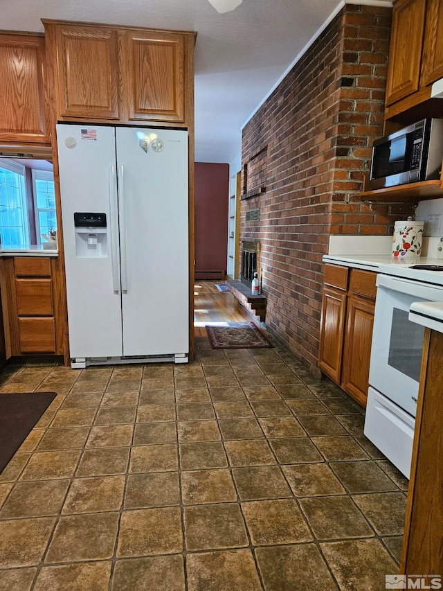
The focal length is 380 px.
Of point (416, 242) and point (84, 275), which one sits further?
point (84, 275)

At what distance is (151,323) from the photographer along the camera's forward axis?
2.90m

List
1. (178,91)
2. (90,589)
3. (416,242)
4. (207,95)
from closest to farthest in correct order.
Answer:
(90,589) < (416,242) < (178,91) < (207,95)

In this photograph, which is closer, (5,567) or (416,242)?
(5,567)

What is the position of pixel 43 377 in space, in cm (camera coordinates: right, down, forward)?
(-129, 59, 273)

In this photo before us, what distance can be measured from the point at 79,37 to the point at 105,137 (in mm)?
685

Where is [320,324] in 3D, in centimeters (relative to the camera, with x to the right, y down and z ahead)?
(71, 21, 271)

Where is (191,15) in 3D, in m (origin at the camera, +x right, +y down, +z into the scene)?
(-0.20, -1.83, 2.46)

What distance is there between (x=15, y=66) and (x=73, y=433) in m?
2.58

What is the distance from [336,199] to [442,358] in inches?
74.0

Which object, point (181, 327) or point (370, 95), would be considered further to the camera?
point (181, 327)

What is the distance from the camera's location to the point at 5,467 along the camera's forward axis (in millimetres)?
1705

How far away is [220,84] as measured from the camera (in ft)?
12.2

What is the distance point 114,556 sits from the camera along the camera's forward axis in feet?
4.08

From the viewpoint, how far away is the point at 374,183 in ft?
7.80

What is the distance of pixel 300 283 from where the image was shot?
3.16 metres

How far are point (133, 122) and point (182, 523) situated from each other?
249 cm

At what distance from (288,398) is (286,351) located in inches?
38.0

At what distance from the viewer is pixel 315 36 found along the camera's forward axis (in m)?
2.72

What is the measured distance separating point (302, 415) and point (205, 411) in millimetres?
577

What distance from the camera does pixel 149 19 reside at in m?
2.51

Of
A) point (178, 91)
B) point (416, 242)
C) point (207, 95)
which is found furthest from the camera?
point (207, 95)

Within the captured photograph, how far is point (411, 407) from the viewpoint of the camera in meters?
1.59
